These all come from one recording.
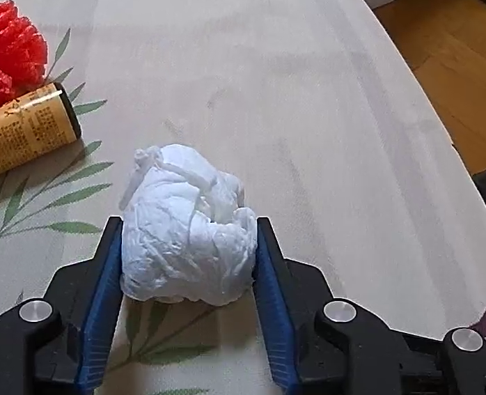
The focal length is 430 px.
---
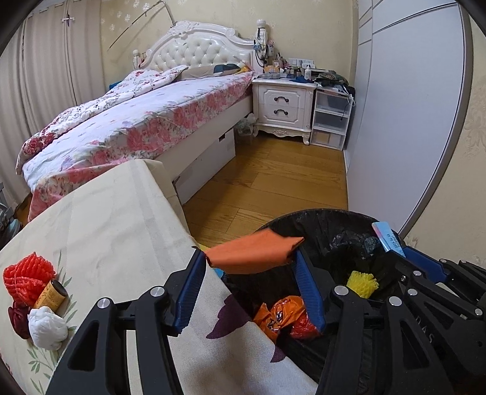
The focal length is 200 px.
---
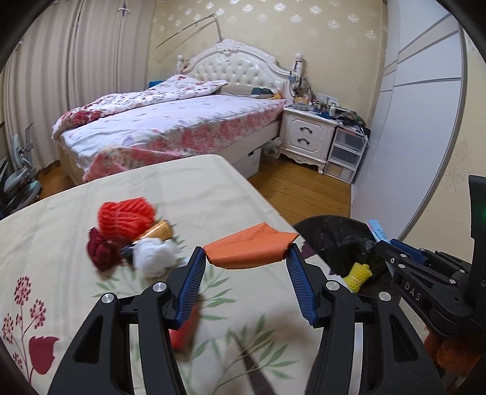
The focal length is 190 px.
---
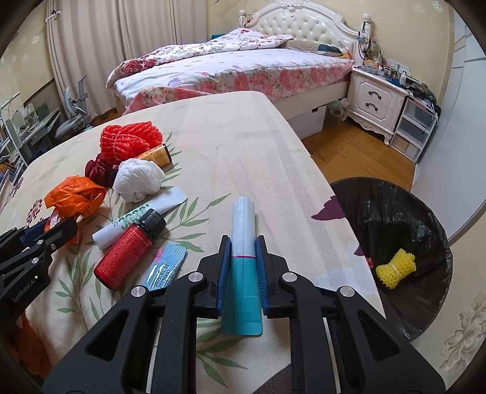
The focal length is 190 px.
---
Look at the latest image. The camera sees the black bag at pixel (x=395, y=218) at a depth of 24.6 cm.
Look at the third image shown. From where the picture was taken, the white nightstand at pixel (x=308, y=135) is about 163.8 cm away.
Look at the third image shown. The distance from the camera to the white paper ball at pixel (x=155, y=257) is 16.3 cm.
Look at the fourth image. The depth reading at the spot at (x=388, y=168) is 110.5 cm.
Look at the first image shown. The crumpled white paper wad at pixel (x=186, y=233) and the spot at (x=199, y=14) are 14.4 cm apart.
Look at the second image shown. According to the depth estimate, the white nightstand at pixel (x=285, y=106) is 150.0 cm from the camera.
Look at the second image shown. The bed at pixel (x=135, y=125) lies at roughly 61.3 cm from the camera.
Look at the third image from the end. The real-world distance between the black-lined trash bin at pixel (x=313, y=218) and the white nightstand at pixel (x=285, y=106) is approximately 148.3 cm.
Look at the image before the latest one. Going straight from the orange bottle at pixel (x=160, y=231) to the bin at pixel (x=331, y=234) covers 35.0 cm.
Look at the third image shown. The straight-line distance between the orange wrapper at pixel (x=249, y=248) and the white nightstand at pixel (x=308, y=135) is 178.0 cm.
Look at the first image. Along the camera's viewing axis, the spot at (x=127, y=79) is 17.7 cm out.
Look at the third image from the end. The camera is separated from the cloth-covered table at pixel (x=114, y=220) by 19.4 cm.
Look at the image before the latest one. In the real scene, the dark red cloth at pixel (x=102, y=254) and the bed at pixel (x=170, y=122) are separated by 71.4 cm, point to point.
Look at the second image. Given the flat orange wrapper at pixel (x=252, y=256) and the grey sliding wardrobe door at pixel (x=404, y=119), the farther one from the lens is the grey sliding wardrobe door.
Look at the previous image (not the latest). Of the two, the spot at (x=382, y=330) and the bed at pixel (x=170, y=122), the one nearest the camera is the spot at (x=382, y=330).
